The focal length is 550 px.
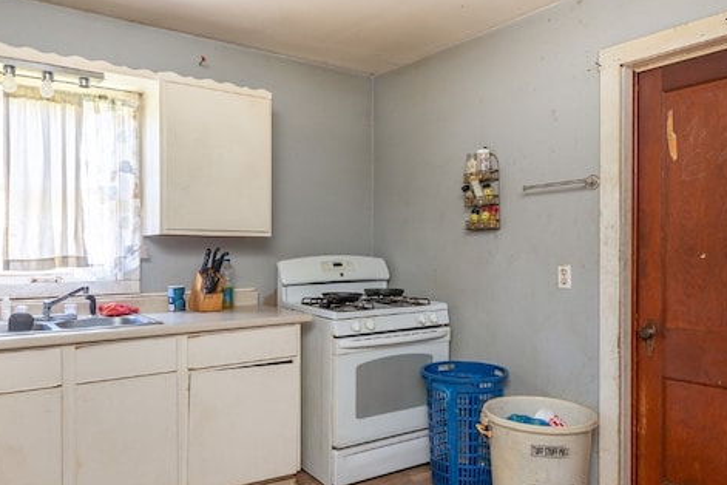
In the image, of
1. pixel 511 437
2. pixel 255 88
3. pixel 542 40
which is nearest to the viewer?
pixel 511 437

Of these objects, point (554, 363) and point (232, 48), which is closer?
point (554, 363)

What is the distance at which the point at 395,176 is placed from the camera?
143 inches

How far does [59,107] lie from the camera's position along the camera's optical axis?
8.86ft

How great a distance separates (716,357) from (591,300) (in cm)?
51

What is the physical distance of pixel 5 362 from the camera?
1.99 meters

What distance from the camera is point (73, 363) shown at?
2126 millimetres

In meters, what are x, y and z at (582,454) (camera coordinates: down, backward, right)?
(0.89, -2.31, 0.91)

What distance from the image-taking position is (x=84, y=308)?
2693 mm

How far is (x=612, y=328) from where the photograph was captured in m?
2.44

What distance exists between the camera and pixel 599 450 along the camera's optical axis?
2.48 m

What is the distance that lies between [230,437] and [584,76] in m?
2.33

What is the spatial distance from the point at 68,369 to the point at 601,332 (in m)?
2.25

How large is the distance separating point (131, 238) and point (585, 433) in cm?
238

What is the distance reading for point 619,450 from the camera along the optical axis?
7.95ft

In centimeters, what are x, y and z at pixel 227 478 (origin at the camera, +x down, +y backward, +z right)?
(110, -250, -64)

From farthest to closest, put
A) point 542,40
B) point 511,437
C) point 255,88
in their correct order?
point 255,88 > point 542,40 > point 511,437

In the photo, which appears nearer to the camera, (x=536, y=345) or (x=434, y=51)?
(x=536, y=345)

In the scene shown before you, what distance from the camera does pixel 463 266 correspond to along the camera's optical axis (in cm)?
316

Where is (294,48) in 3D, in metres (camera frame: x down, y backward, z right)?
(-1.16, -3.31, -0.42)

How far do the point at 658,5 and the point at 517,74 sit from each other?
693 millimetres

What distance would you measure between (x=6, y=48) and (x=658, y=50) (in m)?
2.72
